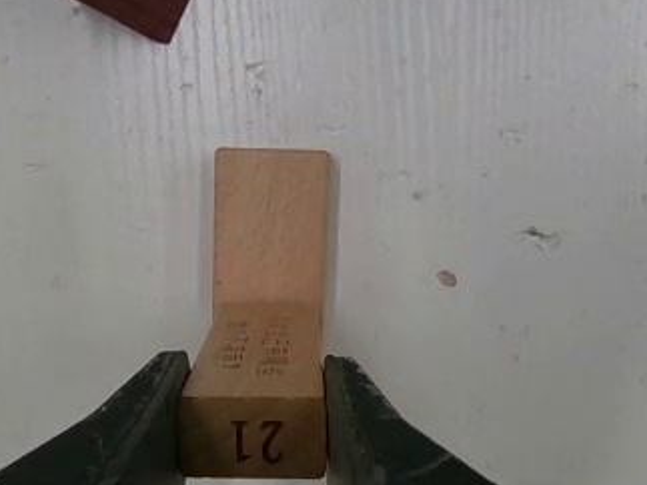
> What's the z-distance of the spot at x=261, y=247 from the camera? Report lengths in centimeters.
~20.7 cm
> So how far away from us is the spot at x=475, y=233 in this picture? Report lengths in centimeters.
~21.8 cm
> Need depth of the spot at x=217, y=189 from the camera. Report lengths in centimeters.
~20.6 cm
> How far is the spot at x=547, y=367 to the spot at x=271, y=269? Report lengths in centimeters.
~8.3 cm
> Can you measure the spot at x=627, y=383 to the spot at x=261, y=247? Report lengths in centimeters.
~11.0 cm
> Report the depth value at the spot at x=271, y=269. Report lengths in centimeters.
~20.8 cm
